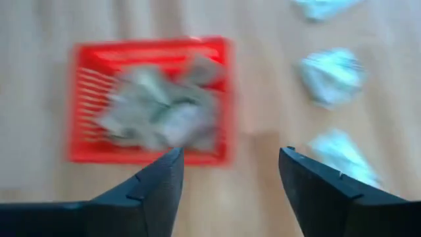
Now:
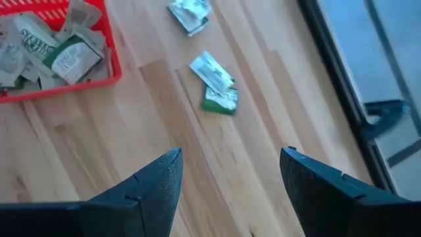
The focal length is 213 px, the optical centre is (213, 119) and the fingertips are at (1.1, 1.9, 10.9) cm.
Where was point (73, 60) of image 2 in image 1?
[182, 123]
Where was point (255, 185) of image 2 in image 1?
out of view
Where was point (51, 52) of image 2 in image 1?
[164, 111]
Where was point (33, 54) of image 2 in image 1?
[145, 110]
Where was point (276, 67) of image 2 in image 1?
out of view
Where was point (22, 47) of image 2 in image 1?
[136, 100]
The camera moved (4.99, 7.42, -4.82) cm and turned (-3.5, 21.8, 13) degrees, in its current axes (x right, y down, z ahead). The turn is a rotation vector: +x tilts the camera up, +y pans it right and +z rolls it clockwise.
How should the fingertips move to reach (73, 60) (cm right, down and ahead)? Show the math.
In image 1: (182, 123)
Lens distortion: small
Corrected for the turn = (182, 123) rotated by (3.5, -21.8, -13) degrees = (91, 128)
Parallax in y = 128 − 60 = 68 px
Pixels from centre = 128 − 119 = 9 px
Depth = (focal length × move down − pixels from centre × move ahead) / parallax = (213 × 7.42 − 9 × (-4.82)) / 68 = (1580.46 − (-43.38)) / 68 = 1623.84 / 68 = 23.9 cm
Right of the camera ≈ -15.9 cm
Down from the camera ≈ -6.7 cm
From the fingertips = (right, down, depth) − fingertips = (-15.9, -6.7, 23.9) − (1.1, 1.9, 10.9) = (-17.0, -8.6, 13.0) cm
Between the fingers? no
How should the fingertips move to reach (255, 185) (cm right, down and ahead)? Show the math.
In image 1: out of view, so can't triangulate
Depth ≈ 31.6 cm
Right of the camera = (x − centre x) × depth / focal length = (255 − 213) × 31.6 / 213 = 6.2 cm
Down from the camera = (y − centre y) × depth / focal length = (185 − 119) × 31.6 / 213 = 9.8 cm
From the fingertips = (right, down, depth) − fingertips = (6.2, 9.8, 31.6) − (1.1, 1.9, 10.9) = (5.1, 7.9, 20.7) cm
Between the fingers? no
